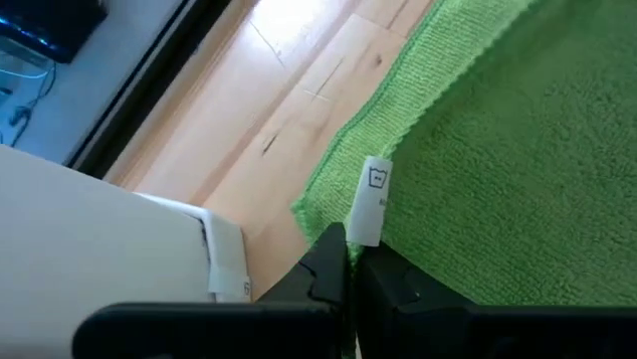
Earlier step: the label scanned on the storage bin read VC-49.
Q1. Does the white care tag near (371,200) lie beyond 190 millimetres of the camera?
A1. No.

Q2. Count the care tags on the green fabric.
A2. Just one

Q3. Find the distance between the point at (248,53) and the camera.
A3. 202 millimetres.

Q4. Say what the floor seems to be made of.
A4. The floor seems to be made of light-coloured wood planks.

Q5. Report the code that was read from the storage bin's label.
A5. The storage bin's label read VC-49.

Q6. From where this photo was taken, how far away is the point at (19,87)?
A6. 2353 millimetres.

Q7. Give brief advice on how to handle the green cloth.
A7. Grip a corner firmly and lift slowly

